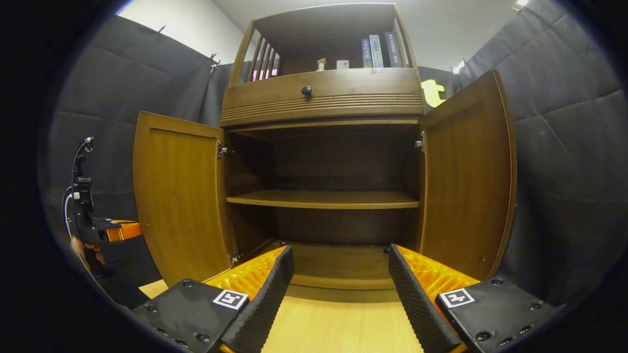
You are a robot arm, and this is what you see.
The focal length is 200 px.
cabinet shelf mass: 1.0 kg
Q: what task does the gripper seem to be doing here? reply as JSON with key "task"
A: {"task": "opening or closing the cabinet doors"}
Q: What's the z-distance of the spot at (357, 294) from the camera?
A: ~542 millimetres.
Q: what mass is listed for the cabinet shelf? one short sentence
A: The cabinet shelf's mass is listed as 1.0 kg.
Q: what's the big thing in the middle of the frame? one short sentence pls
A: It's a brown wooden cabinet with its two doors open.
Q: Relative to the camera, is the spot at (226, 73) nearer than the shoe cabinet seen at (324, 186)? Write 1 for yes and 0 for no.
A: 0
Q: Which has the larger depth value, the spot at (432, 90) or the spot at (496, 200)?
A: The spot at (432, 90).
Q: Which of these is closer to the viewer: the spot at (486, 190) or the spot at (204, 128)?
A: The spot at (486, 190).
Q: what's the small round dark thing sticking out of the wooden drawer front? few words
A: a drawer knob
